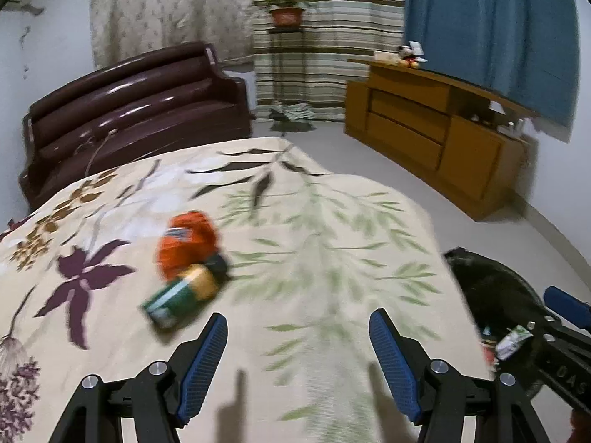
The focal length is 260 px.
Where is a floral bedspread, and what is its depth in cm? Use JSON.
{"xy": [299, 426], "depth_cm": 11.1}
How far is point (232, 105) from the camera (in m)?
1.715
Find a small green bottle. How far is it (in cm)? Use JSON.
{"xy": [200, 281], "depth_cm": 15.5}
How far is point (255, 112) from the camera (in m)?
2.284
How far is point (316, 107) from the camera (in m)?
2.118
